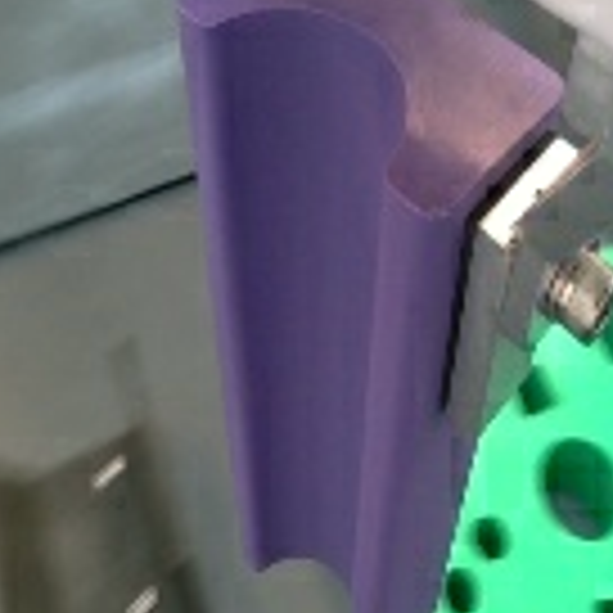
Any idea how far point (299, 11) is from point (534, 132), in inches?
1.8 inches
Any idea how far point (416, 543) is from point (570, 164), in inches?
3.3 inches
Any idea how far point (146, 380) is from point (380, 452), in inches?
15.6 inches
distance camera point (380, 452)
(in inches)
5.2 inches
